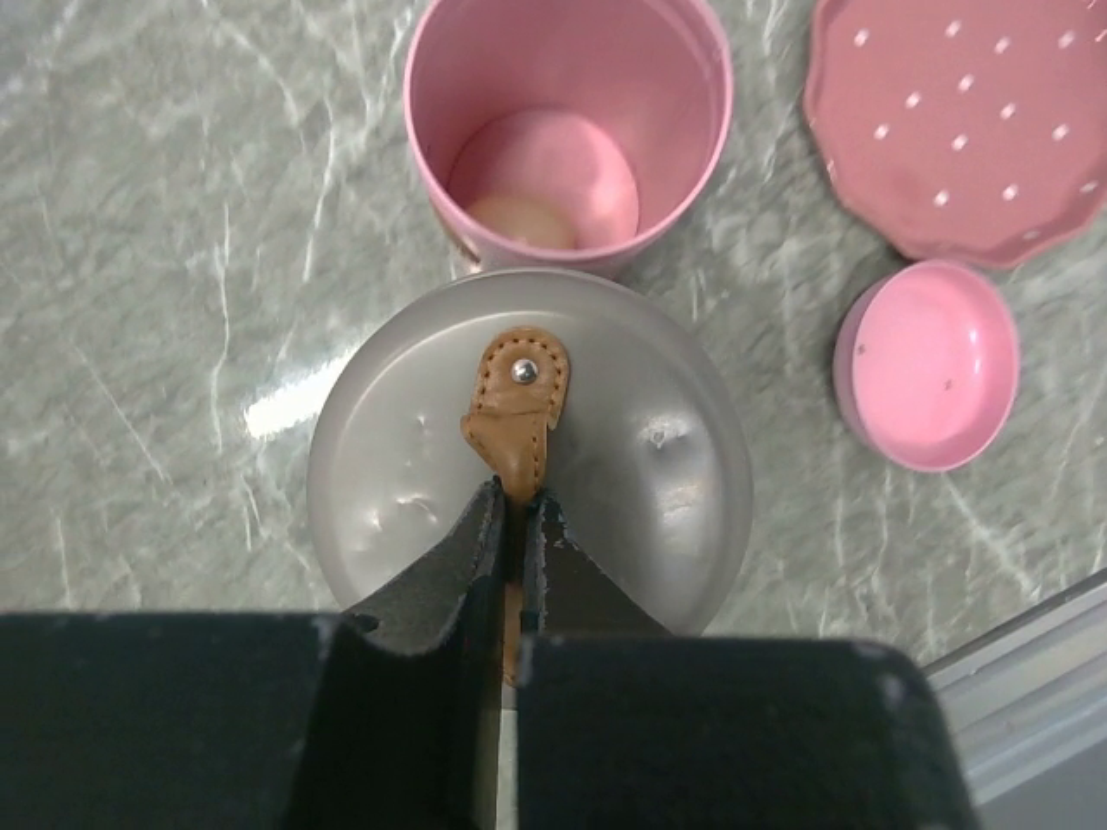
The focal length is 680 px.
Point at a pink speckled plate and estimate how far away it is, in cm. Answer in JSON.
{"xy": [955, 111], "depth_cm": 37.2}
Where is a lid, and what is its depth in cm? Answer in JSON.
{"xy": [647, 474], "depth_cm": 15.4}
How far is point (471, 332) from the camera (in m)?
0.154
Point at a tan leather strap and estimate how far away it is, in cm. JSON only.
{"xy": [509, 419], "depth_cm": 14.2}
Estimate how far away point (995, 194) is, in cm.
37.7
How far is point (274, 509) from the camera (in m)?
0.370
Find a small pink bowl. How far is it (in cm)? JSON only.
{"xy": [927, 341], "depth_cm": 38.3}
